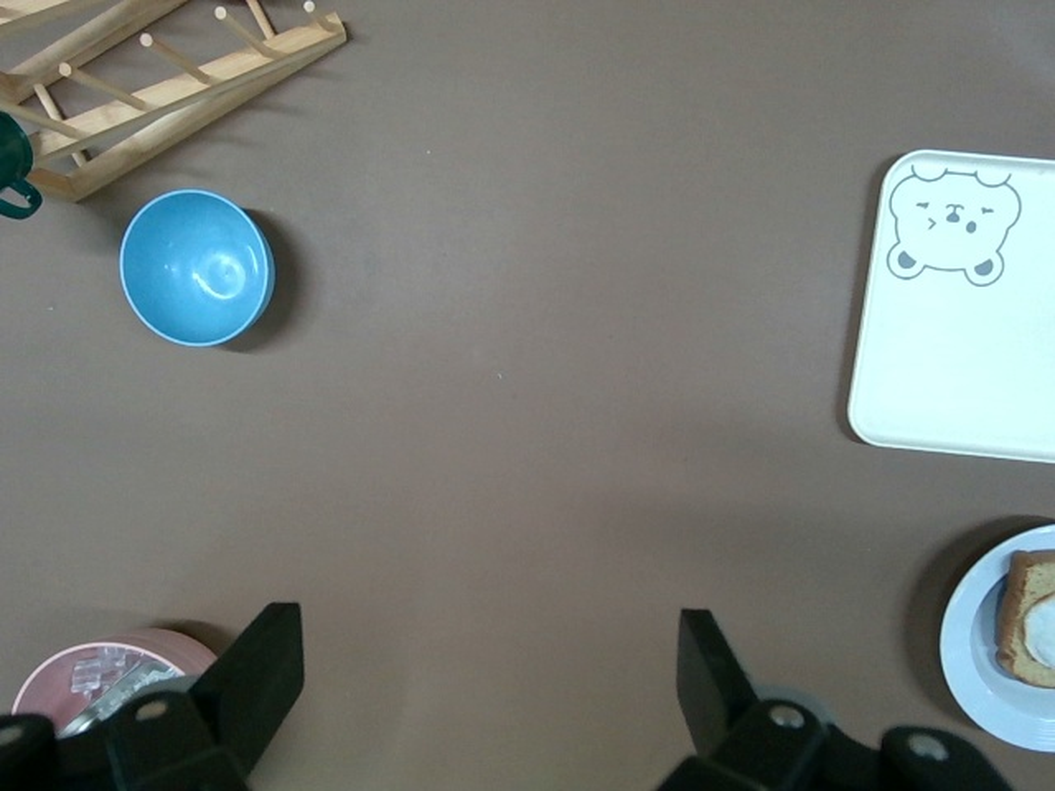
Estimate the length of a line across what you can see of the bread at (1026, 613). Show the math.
True span ≈ 11.7 cm
Edges: (1026, 552), (1026, 683)
Apparent span = 683 − 552 = 131 px
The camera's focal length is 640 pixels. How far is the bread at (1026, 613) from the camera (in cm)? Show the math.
Depth = focal length × true span / apparent span = 640 × 11.7 / 131 = 57.2 cm
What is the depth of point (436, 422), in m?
0.614
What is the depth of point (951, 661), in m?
0.586
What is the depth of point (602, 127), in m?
0.577
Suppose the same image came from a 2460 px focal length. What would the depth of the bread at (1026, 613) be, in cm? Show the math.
Depth = focal length × true span / apparent span = 2460 × 11.7 / 131 = 219.7 cm
